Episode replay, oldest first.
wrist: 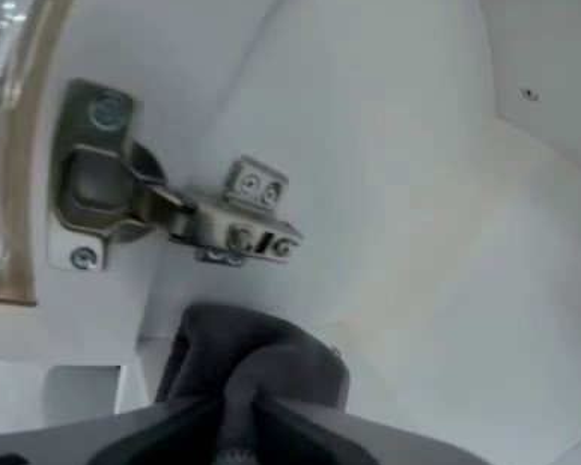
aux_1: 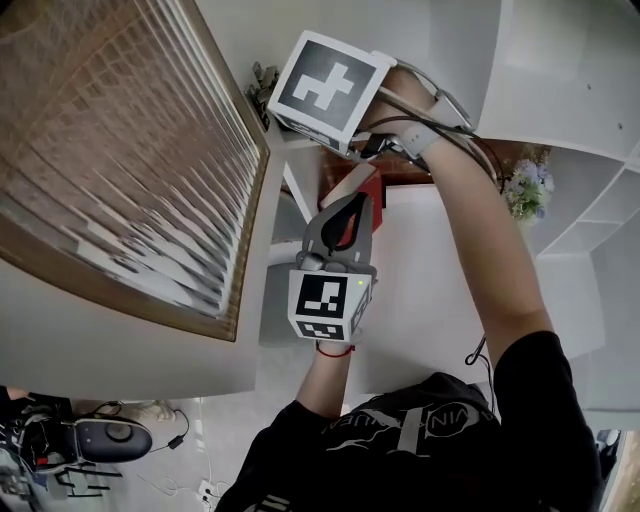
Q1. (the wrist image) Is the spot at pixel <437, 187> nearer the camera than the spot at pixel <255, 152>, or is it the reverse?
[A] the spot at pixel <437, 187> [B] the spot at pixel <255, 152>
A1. [B]

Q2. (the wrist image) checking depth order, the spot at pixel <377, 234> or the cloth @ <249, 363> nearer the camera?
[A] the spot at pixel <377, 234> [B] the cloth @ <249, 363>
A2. [B]

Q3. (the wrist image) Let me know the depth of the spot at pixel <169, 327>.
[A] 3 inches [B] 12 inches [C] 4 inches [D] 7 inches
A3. [C]

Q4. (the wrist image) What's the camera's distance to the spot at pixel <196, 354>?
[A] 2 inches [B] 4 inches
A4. [B]

